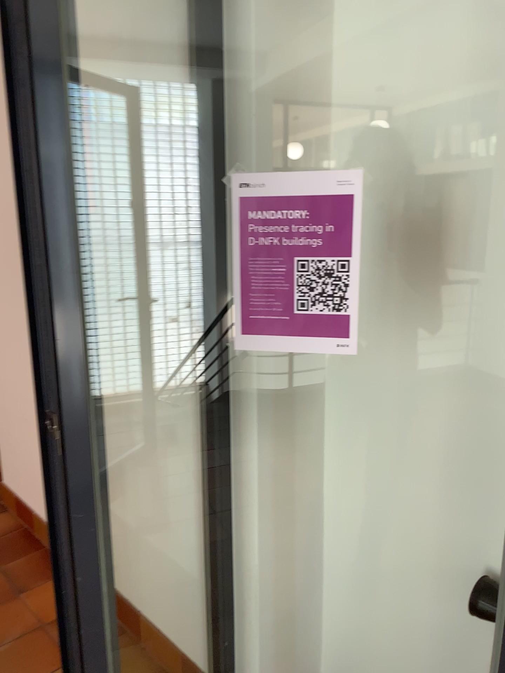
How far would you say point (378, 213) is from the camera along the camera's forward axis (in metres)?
1.40

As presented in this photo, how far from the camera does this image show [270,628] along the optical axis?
1.65m

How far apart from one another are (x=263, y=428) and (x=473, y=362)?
0.55 meters

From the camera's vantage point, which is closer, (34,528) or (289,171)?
(289,171)

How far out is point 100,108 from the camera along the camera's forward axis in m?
1.77

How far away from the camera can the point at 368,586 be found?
160 centimetres

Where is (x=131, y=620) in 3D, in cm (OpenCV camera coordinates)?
(-46, 112, 215)

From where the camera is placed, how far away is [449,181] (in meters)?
1.25

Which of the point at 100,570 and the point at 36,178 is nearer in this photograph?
the point at 36,178

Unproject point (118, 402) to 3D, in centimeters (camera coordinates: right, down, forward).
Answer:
(-47, 26, 198)

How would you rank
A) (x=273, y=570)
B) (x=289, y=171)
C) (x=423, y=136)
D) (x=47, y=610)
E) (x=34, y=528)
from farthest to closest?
(x=34, y=528)
(x=47, y=610)
(x=273, y=570)
(x=289, y=171)
(x=423, y=136)

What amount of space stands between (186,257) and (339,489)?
798mm

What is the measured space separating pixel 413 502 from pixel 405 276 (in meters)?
0.59

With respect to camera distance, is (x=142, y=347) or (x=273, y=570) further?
(x=142, y=347)

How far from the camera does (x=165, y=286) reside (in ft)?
5.41

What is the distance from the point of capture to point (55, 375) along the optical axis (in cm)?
106

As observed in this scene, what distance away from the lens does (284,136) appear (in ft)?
4.58

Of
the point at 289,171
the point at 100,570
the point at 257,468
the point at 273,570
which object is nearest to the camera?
the point at 100,570

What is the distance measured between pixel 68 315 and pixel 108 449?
3.60 feet

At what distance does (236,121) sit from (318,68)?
0.27 meters

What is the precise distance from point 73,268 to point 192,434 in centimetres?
77

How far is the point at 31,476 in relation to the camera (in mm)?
2947

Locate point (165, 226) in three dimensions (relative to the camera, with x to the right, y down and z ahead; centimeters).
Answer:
(-25, -29, 160)
